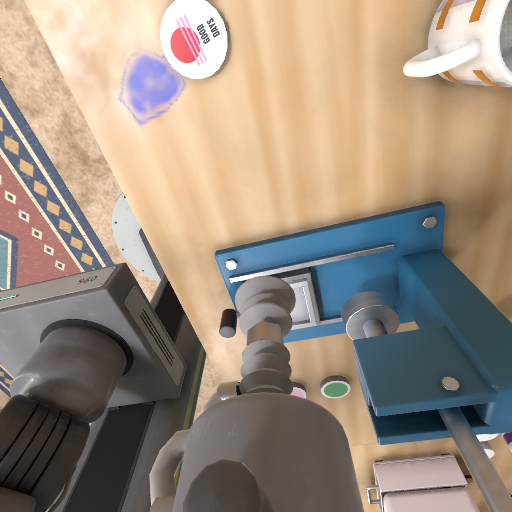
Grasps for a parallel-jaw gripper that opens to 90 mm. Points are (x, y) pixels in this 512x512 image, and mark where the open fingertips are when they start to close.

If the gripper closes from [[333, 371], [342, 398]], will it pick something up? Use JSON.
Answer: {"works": true}

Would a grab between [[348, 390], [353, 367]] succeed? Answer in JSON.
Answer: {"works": false, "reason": "finger_hits_object"}

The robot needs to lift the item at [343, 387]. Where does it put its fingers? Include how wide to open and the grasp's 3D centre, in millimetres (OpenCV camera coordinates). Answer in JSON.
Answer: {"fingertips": [[313, 388], [356, 382]], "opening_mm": 76, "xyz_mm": [140, 230, 534]}

